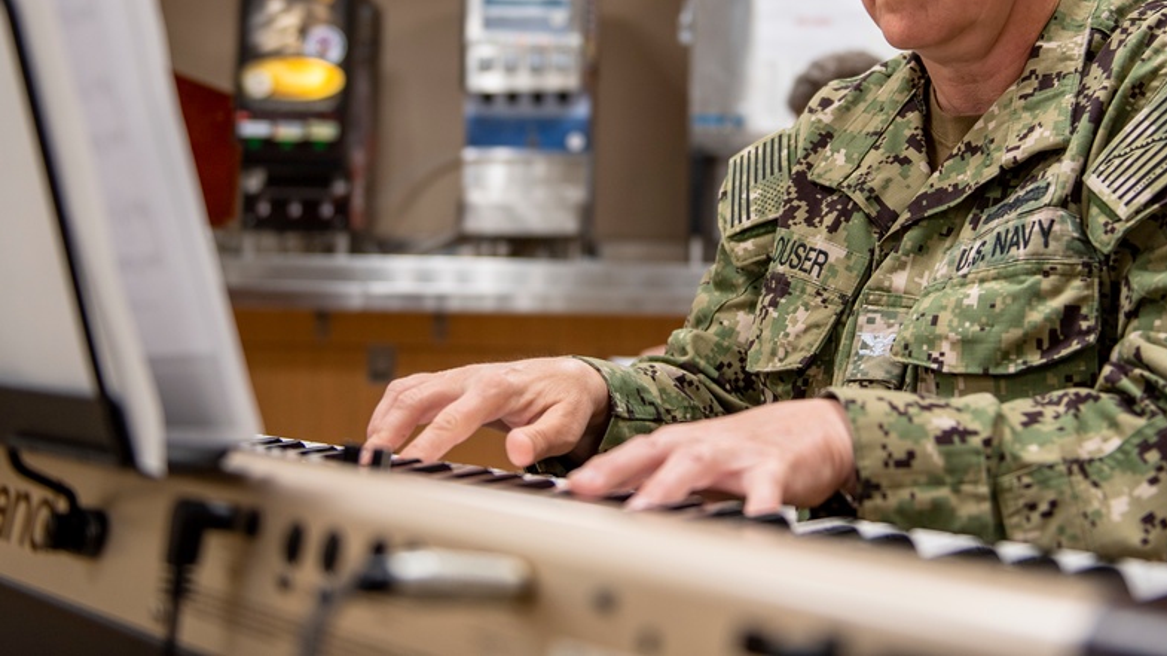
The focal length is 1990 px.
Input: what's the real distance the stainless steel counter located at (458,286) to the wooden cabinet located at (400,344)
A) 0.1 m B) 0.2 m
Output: B)
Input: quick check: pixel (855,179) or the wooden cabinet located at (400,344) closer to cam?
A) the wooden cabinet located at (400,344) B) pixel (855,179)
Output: B)
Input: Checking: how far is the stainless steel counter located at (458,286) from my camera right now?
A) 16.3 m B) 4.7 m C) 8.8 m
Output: B)
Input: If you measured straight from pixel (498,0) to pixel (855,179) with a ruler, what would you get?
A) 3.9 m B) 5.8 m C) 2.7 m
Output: C)
